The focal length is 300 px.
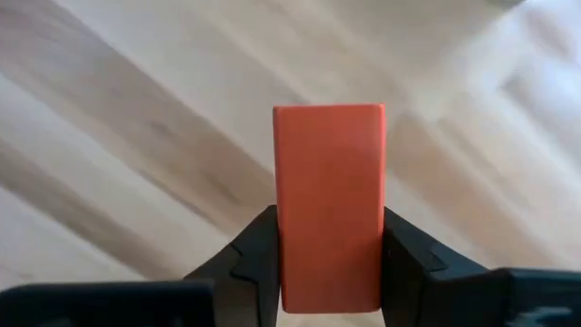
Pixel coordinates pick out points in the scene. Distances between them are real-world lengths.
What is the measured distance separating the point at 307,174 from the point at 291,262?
25 millimetres

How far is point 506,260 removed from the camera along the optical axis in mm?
209

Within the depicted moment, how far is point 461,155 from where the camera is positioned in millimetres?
198

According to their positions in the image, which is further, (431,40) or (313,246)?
(431,40)

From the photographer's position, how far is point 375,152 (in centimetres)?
7.7

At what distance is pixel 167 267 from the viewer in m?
0.166

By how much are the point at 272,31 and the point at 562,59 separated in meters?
0.204

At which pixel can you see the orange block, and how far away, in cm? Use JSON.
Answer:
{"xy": [329, 204], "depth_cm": 7.9}

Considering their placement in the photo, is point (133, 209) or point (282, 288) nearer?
point (282, 288)

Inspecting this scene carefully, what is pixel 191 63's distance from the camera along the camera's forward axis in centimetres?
16.3

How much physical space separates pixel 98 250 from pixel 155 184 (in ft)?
0.149

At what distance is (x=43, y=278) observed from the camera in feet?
0.510

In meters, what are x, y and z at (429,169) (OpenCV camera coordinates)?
(0.090, 0.004, 0.194)

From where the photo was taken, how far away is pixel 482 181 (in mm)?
202

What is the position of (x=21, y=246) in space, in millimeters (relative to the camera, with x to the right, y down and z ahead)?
(-135, 42, 153)

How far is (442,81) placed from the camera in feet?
0.630

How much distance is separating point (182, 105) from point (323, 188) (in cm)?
11.4

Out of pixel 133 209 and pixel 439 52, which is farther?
pixel 439 52
